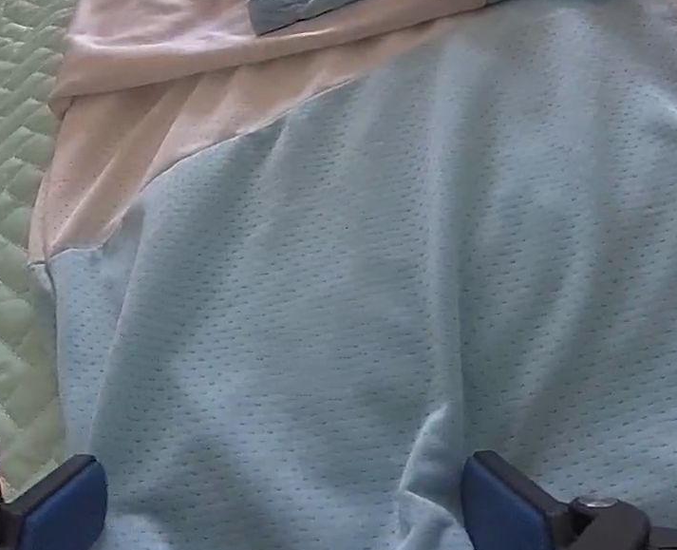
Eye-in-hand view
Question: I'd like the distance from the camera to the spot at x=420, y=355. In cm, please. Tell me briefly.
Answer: 16.1 centimetres, roughly.

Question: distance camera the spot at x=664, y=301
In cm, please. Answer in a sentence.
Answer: Its depth is about 15.1 centimetres.

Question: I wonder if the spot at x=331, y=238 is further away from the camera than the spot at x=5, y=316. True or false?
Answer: false

